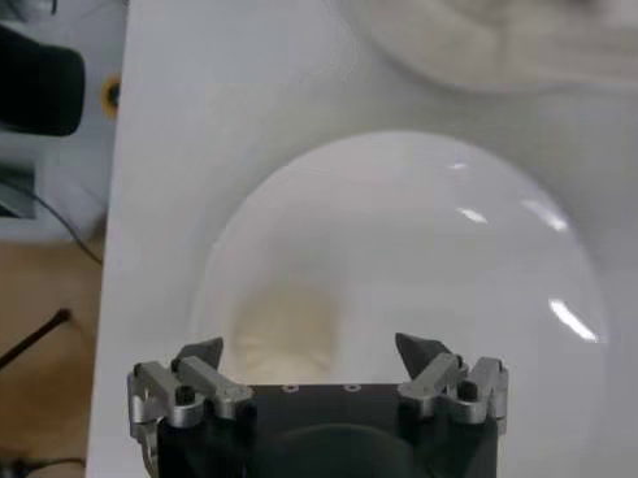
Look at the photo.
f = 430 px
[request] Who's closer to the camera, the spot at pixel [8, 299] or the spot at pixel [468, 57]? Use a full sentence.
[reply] In this photo, of the spot at pixel [8, 299] and the spot at pixel [468, 57], the one closer to the camera is the spot at pixel [468, 57].
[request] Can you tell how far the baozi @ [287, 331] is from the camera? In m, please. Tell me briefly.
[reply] The scene depth at the baozi @ [287, 331] is 0.331 m.
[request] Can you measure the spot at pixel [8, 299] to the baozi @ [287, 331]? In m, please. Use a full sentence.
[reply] Between the spot at pixel [8, 299] and the baozi @ [287, 331], the distance is 0.954 m.
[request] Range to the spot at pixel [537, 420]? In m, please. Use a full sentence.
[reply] From the look of it, the spot at pixel [537, 420] is 0.346 m from the camera.
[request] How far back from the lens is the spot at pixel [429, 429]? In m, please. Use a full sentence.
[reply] From the lens, the spot at pixel [429, 429] is about 0.145 m away.
